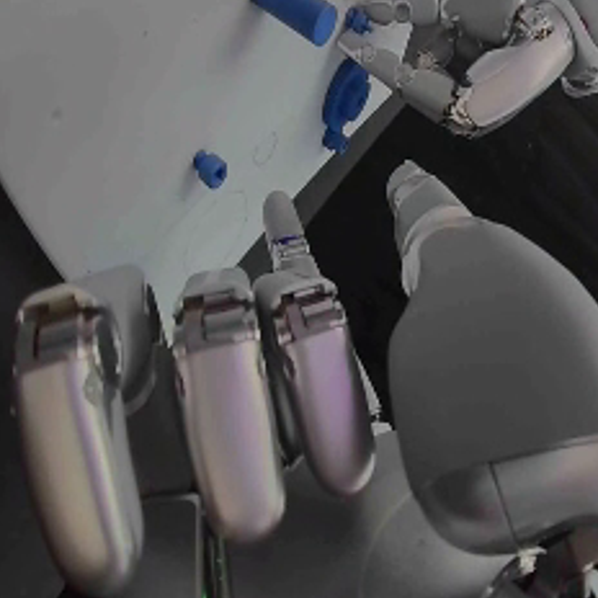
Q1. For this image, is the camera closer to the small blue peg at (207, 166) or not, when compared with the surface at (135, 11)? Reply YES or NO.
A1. NO

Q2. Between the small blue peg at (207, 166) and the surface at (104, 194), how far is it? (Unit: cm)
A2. The segment joining the surface at (104, 194) and the small blue peg at (207, 166) has a length of 5.0 cm.

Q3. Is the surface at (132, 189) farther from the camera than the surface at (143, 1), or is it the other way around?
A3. In terms of distance to the camera, between the surface at (132, 189) and the surface at (143, 1) the larger belongs to the surface at (132, 189).

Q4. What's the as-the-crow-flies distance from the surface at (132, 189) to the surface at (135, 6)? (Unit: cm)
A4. The distance of the surface at (132, 189) from the surface at (135, 6) is about 6.2 cm.

